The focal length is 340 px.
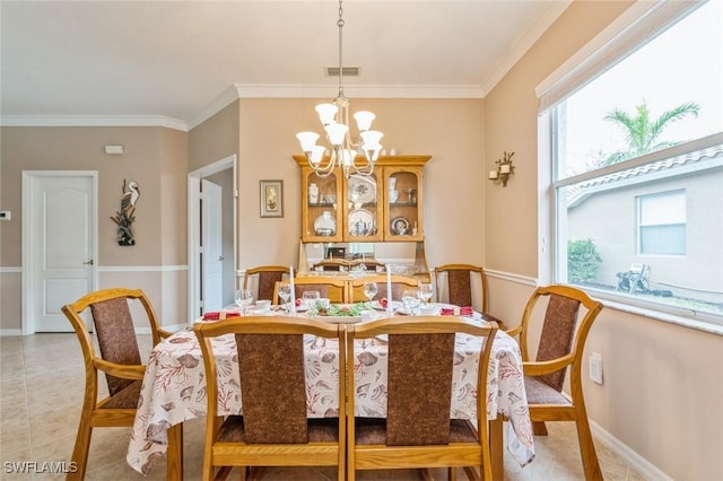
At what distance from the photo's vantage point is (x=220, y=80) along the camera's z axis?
3469mm

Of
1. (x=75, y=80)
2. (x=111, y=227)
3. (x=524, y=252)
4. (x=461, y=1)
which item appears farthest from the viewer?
(x=111, y=227)

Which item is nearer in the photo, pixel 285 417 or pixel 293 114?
pixel 285 417

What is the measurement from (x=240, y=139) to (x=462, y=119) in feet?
7.76

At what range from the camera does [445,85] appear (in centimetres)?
359

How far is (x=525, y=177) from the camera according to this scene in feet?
9.10

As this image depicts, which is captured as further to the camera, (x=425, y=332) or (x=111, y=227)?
(x=111, y=227)

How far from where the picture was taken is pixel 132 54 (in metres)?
2.96

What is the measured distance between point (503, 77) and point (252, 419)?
3.35 m

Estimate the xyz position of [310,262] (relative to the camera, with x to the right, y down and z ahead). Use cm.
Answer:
(-54, 23, 359)

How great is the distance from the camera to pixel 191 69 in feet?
10.6

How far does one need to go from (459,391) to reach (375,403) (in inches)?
12.8

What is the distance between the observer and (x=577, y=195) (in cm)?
232

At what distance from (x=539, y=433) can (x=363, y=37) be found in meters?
3.01

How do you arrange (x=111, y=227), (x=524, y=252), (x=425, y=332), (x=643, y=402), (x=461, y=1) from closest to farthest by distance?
(x=425, y=332) < (x=643, y=402) < (x=461, y=1) < (x=524, y=252) < (x=111, y=227)

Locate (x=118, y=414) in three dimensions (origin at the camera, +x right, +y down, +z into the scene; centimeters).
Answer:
(-107, 77, 151)

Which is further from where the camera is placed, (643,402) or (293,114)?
(293,114)

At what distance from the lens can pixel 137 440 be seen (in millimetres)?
1335

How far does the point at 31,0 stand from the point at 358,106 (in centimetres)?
256

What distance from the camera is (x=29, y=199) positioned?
442cm

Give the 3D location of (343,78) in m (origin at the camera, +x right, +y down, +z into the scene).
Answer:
(-0.17, -1.60, 3.41)

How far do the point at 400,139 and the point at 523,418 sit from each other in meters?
2.93

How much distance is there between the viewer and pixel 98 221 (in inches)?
174
